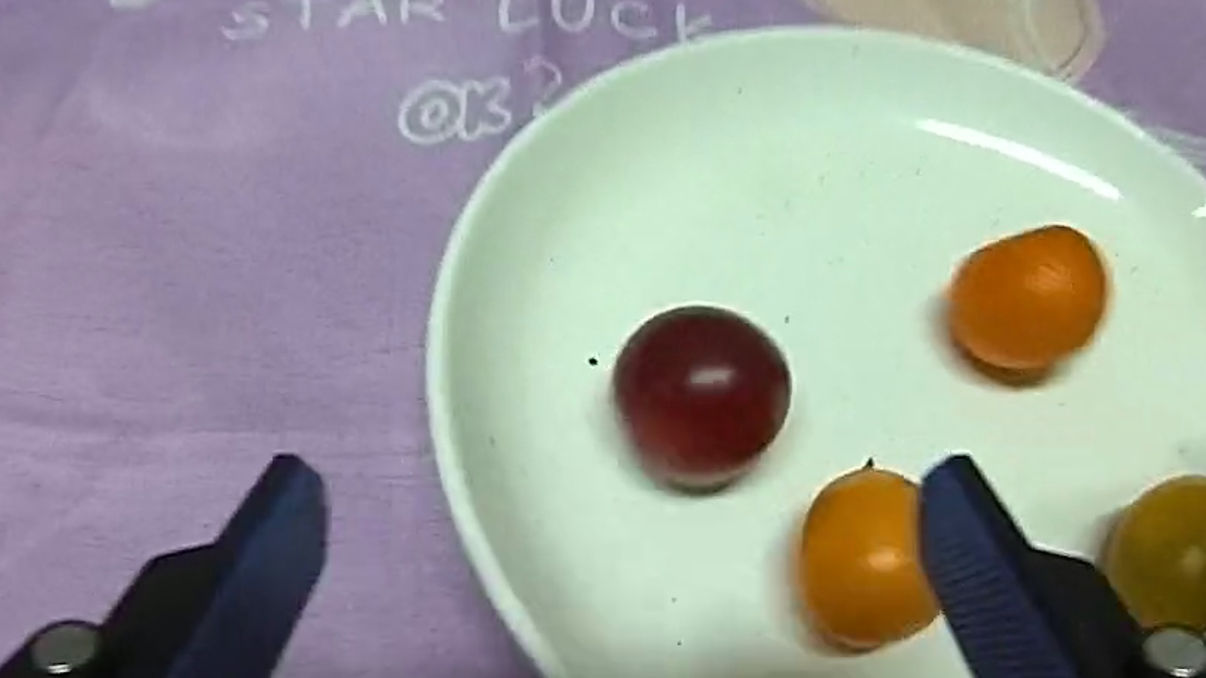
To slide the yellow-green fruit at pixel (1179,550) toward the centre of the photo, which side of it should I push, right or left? right
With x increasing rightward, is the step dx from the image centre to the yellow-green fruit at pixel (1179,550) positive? yes
